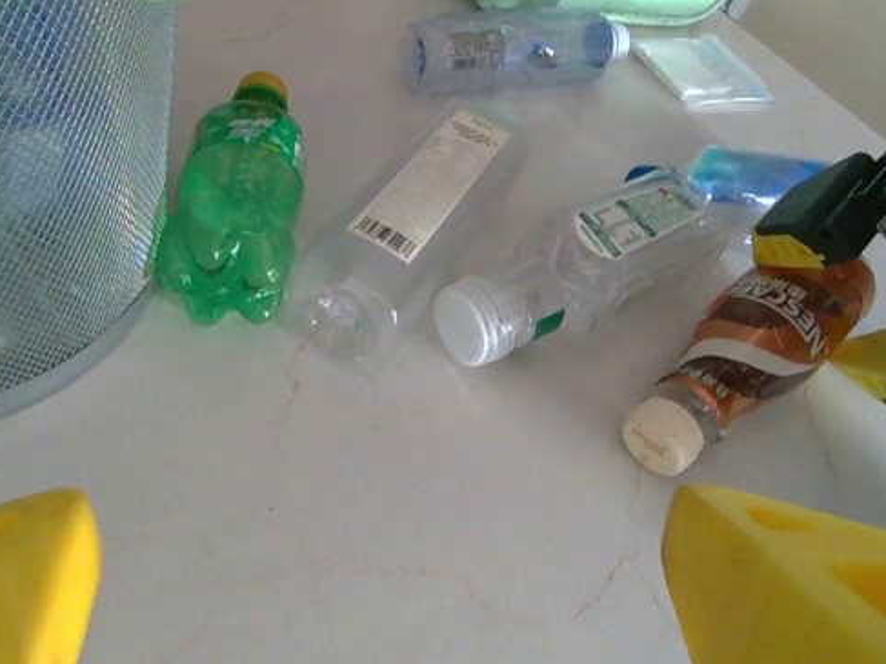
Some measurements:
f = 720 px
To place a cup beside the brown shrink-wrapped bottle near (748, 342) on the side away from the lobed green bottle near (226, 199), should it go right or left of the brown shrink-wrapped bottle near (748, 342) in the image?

right

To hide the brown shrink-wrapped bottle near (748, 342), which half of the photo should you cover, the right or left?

right

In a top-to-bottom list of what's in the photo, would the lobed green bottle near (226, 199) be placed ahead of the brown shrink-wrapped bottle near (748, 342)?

yes

